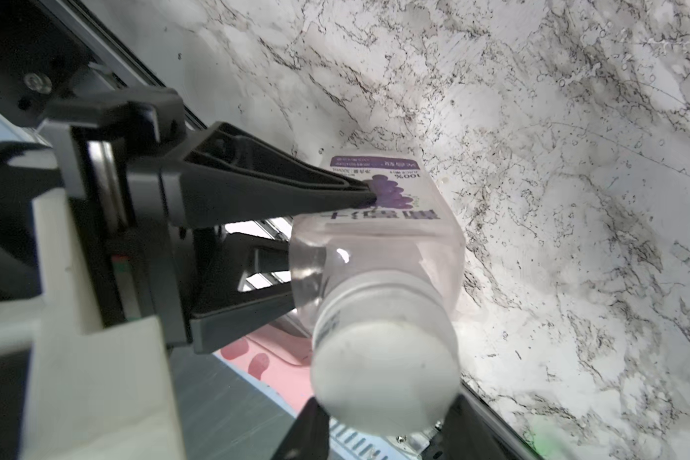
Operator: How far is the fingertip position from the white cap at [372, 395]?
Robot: Approx. 1.8 centimetres
